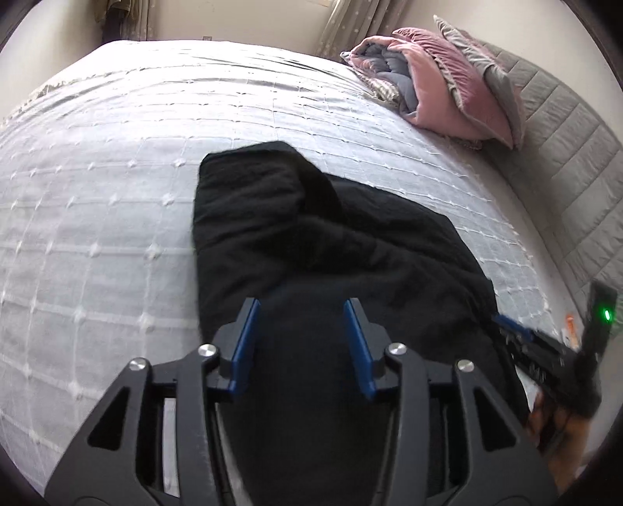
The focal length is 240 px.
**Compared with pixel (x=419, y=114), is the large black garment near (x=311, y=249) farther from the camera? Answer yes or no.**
no

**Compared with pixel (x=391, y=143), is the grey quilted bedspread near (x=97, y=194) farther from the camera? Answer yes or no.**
no

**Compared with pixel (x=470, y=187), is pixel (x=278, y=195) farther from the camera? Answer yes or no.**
no

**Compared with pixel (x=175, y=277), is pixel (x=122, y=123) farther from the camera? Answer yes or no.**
yes

